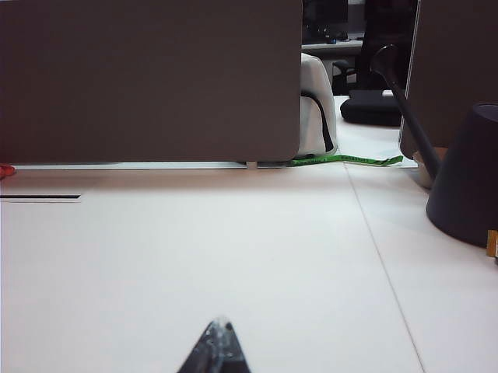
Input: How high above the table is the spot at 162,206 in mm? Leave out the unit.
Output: 0
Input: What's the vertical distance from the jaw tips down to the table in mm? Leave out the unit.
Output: 230
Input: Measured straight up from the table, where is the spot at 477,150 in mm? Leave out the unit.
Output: 129
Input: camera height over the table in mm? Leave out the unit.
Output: 304
